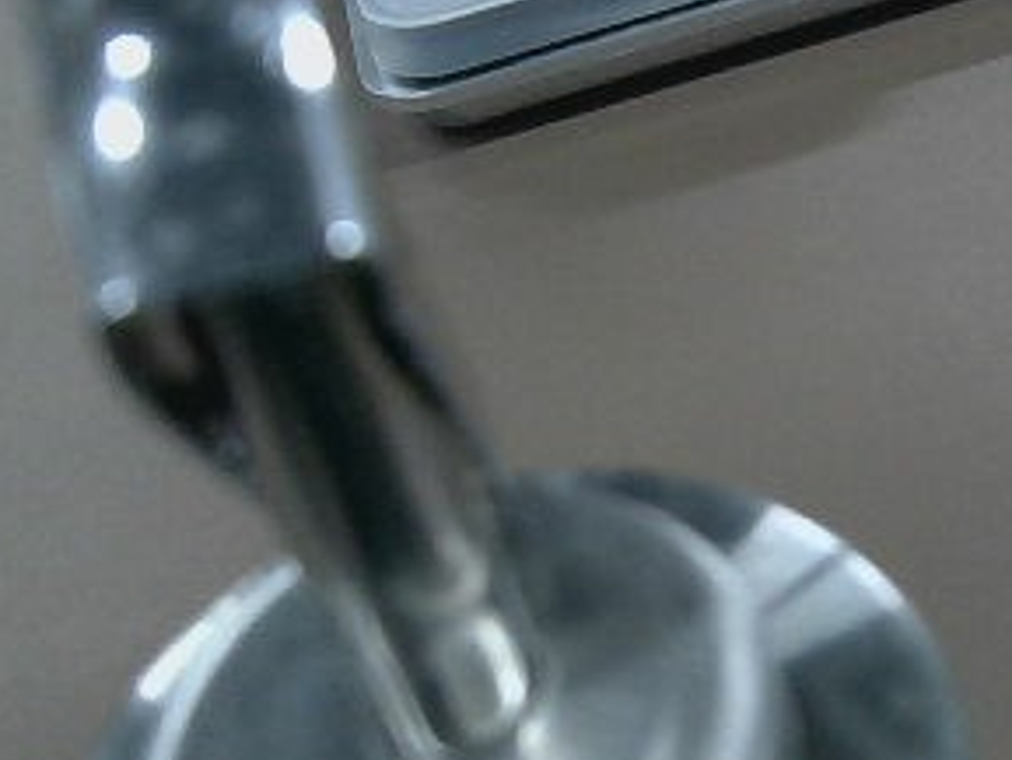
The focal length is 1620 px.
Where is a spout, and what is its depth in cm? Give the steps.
Pixel: (211, 180)
Edges: (127, 378), (390, 280)
Size in the image = √((390 - 127)² + (378 - 280)²) = 281 px
Actual size ≈ 1.6 cm
Distance = focal length · actual size / size in the image = 1620 · 1.6 / 281 = 9.2 cm
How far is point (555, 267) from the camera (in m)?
0.390
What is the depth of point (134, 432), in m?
0.378
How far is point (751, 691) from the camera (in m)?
0.117
